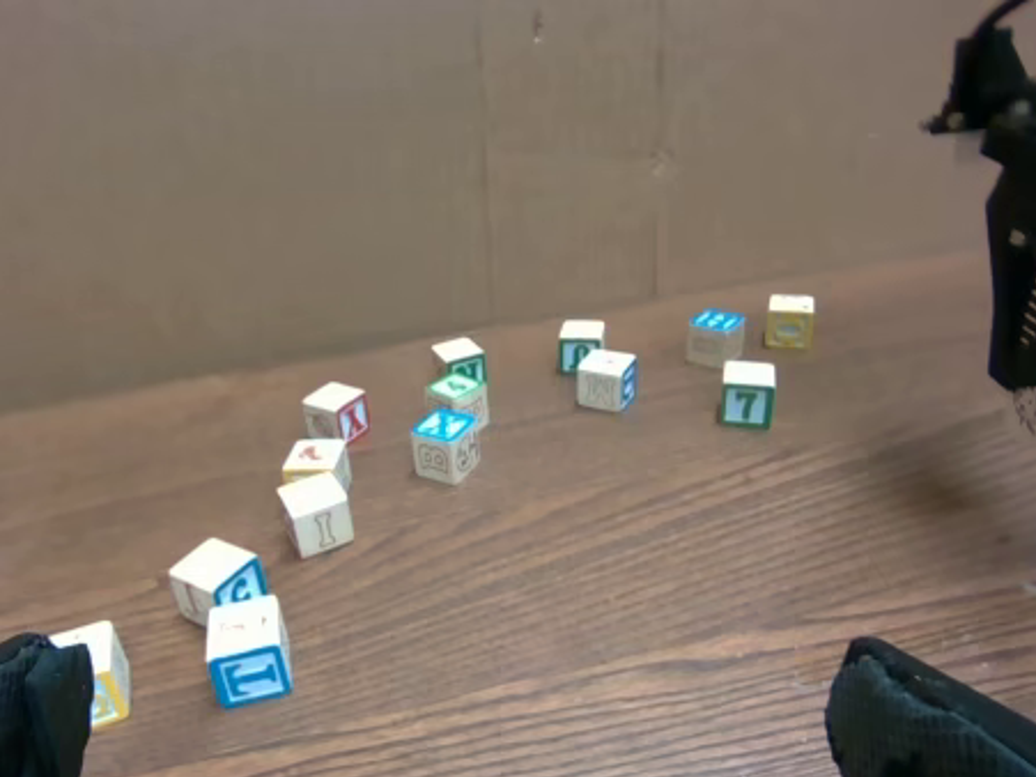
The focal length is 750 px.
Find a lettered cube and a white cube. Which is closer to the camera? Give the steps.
Lettered cube: at (251, 674), depth ≈ 30.5 cm
White cube: at (318, 506), depth ≈ 38.4 cm
Comparison: 30.5 < 38.4
Answer: lettered cube
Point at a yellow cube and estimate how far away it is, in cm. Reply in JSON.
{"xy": [791, 309], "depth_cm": 53.9}
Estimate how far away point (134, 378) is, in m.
0.624
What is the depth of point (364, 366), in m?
0.599
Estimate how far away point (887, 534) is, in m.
0.361
